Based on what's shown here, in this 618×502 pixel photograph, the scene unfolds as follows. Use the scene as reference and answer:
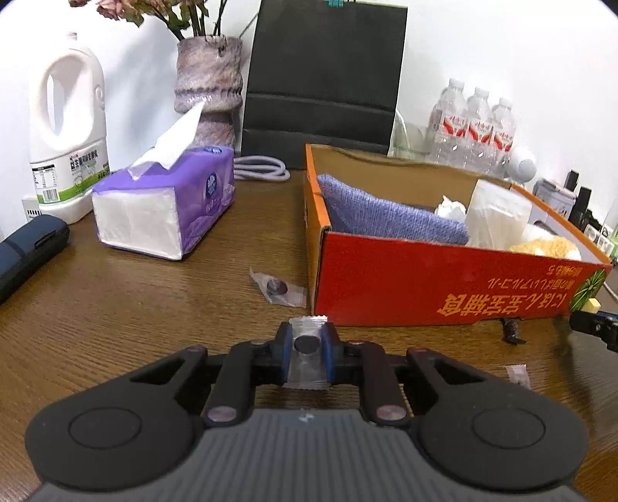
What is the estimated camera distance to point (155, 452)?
0.041 m

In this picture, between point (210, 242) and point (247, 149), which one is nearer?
point (210, 242)

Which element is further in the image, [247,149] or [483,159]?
[483,159]

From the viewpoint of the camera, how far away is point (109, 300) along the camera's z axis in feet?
0.589

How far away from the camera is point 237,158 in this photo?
1.475 ft

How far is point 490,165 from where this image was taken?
0.512 meters

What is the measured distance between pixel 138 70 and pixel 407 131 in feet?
2.087

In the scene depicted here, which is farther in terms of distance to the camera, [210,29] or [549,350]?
[210,29]

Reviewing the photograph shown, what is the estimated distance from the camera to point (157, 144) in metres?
0.217

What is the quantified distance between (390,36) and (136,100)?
1.892ft

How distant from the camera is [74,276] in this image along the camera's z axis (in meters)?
0.194

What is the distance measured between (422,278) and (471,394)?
111 millimetres

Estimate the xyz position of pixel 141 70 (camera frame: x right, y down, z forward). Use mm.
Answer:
(-394, -446, 490)

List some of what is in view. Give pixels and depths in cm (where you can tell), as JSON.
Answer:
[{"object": "purple tissue pack", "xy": [166, 205], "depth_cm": 20.0}, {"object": "dark case", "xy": [27, 251]}, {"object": "white jug", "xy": [68, 128]}, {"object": "small wrapper", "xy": [518, 373], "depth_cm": 14.9}, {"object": "purple cloth", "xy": [386, 216], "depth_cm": 15.9}, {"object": "clear packet", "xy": [305, 369]}]

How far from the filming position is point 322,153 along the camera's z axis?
33.9cm

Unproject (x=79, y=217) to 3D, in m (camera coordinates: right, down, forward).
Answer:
(-0.282, -0.051, 0.271)

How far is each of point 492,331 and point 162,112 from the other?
723 millimetres

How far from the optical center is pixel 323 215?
159mm
